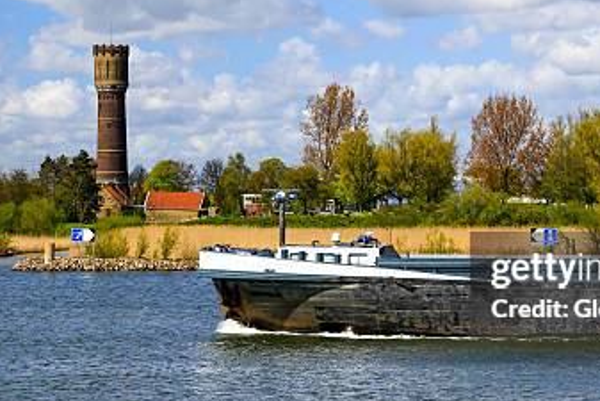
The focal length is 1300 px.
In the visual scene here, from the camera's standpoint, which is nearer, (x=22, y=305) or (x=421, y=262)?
(x=421, y=262)

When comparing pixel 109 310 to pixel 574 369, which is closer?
pixel 574 369

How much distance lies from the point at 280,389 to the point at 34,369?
998 cm

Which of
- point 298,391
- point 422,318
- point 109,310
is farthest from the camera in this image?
point 109,310

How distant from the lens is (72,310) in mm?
67377

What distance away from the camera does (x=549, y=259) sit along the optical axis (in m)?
52.2

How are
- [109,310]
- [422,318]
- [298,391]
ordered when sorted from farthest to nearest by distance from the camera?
[109,310]
[422,318]
[298,391]

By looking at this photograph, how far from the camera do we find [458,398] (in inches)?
1563

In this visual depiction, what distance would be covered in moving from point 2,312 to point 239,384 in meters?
26.4

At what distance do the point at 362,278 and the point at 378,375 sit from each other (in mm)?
8763

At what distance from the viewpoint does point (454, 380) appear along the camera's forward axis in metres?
42.9

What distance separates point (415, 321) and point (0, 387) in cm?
1723

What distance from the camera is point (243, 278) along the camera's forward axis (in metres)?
53.8

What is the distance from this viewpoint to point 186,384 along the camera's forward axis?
4347cm

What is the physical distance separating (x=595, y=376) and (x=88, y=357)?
62.7 feet

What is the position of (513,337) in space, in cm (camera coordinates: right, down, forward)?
(874, 561, 5277)

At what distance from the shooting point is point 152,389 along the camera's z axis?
139 ft

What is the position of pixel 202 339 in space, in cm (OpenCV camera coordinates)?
(-409, 582, 5487)

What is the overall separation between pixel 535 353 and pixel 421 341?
505 centimetres

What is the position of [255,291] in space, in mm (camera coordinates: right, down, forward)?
(-1834, 3760, 54000)

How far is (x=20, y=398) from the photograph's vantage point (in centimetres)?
4083

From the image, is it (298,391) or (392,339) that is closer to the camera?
(298,391)

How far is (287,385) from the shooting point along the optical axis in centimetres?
4268
